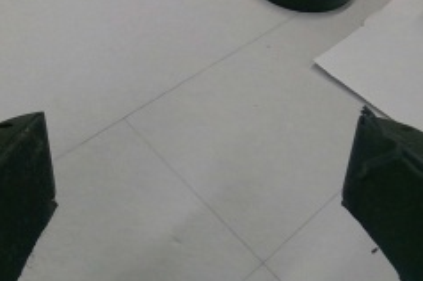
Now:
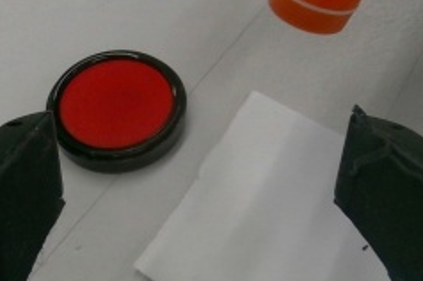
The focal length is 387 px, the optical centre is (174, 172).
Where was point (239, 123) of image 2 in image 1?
[398, 0]
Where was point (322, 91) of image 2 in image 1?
out of view
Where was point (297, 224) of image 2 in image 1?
out of view
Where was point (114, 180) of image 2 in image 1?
[296, 14]
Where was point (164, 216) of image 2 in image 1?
[334, 42]
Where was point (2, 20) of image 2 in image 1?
out of view
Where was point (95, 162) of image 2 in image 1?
out of view
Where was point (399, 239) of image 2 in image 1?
on the gripper
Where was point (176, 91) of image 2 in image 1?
out of view
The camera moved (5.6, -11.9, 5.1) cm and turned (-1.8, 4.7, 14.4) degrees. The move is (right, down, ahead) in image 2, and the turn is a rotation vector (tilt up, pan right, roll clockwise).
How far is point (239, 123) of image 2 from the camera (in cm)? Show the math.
Match in image 1: (398, 0)
Lens distortion: small
Corrected for the turn = (398, 0) rotated by (1.8, -4.7, -14.4) degrees = (312, -53)
Parallax in y = -53 - 123 = -176 px
Pixels from centre = -53 - 172 = -225 px
Depth = (focal length × move down - pixels from centre × move ahead) / parallax = (387 × (-11.9) - (-225) × 5.1) / (-176) = (-4605.3 - (-1147.5)) / (-176) = -3457.8 / (-176) = 19.6 cm
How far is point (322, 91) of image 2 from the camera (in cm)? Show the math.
Match in image 1: out of view, so can't triangulate
Depth by eye ≈ 20.5 cm
